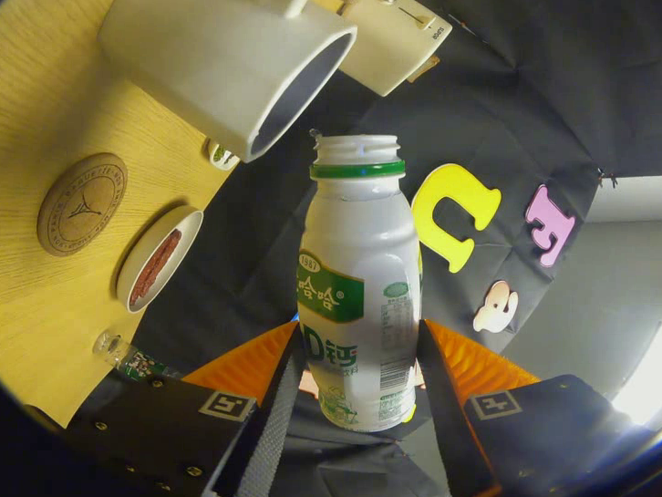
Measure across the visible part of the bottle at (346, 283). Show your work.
True size ≈ 4.8 cm
Opposite edges: (297, 285), (420, 282)
Size in the image = sqrt((420 - 297)^2 + (285 - 282)^2) = 123 px
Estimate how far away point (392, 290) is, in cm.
10.6
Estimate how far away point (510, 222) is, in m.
1.063
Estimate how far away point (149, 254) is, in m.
0.281
